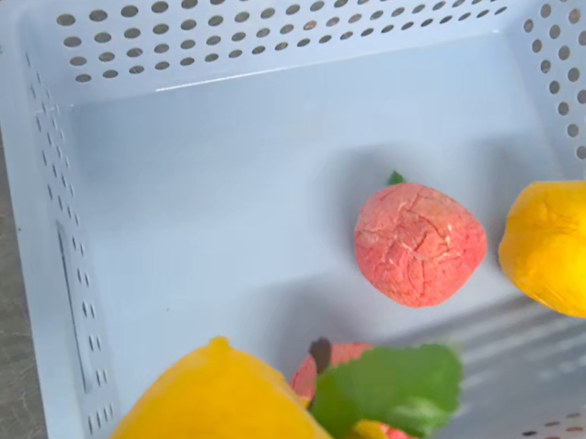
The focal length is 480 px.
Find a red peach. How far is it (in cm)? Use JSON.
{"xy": [418, 238], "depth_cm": 23.7}
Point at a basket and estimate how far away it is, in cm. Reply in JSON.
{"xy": [212, 101], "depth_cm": 29.7}
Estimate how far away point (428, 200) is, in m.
0.247
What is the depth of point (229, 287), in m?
0.271
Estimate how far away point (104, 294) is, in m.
0.259
